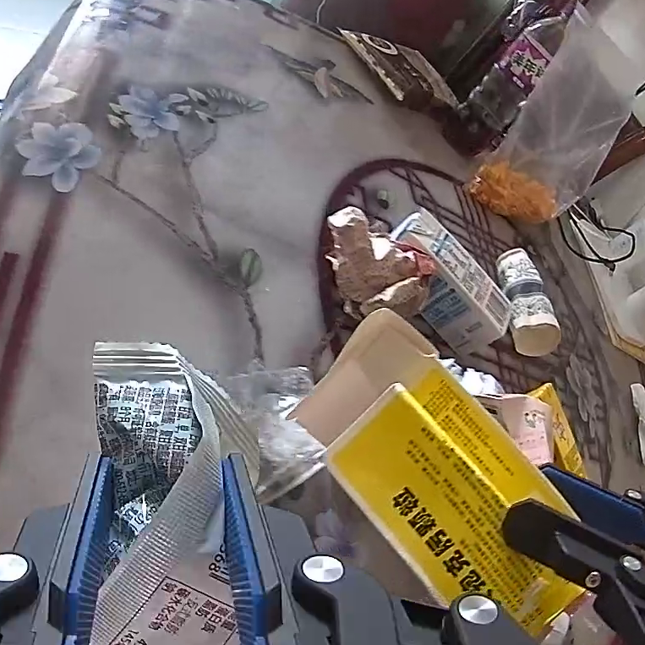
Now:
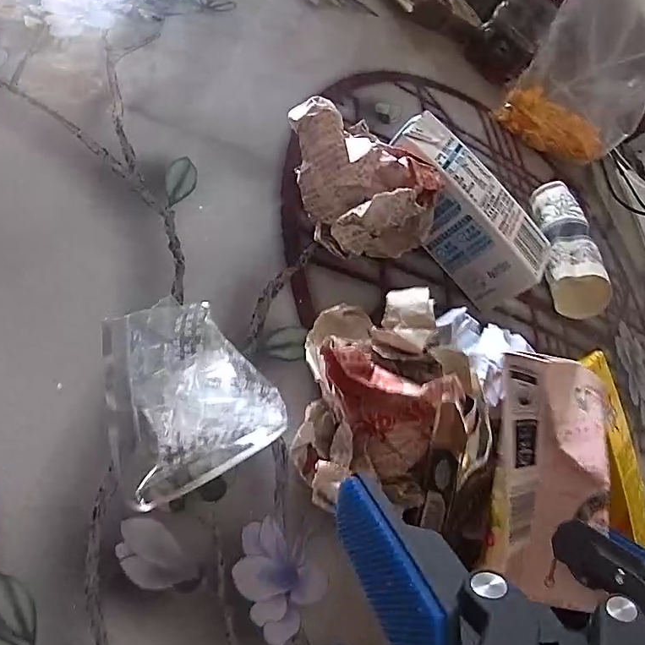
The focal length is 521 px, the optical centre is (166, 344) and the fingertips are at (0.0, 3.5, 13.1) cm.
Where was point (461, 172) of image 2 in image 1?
[448, 257]
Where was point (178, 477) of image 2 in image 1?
[276, 485]
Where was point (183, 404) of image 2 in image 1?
[284, 433]
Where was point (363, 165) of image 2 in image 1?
[385, 262]
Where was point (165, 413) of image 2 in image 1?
[273, 440]
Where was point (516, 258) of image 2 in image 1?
[487, 319]
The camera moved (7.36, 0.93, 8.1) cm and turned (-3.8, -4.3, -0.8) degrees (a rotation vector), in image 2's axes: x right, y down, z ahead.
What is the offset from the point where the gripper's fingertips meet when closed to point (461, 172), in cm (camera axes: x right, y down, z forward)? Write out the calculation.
Match in image 1: (448, 257)
Lens distortion: too large to triangulate
Depth by eye ≈ 23.5 cm
Right of the camera ≈ 15.7 cm
Down from the camera ≈ -9.1 cm
From the fingertips = (right, down, depth) - fingertips = (15.7, -9.1, 23.5) - (0.0, 3.5, 13.1) = (15.7, -12.6, 10.4) cm
Between the fingers? no
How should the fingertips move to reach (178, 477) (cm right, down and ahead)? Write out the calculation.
Match in image 1: (276, 485)
Lens distortion: small
Corrected for the turn = (276, 485) rotated by (3.8, 4.3, 0.8) degrees = (314, 453)
Parallax in x = 314 - 178 = 136 px
Pixels from centre = 314 - 166 = 148 px
Depth = (focal length * move right - pixels from centre * move ahead) / parallax = (521 * 7.36 - 148 * 8.1) / 136 = (3834.56 - 1198.8) / 136 = 2635.76 / 136 = 19.4 cm
Right of the camera = (x - centre x) * depth / focal length = (178 - 166) * 19.4 / 521 = 0.4 cm
Down from the camera = (y - centre y) * depth / focal length = (477 - 344) * 19.4 / 521 = 5.0 cm
From the fingertips = (right, down, depth) - fingertips = (0.4, 5.0, 19.4) - (0.0, 3.5, 13.1) = (0.4, 1.5, 6.3) cm
Between the fingers? no
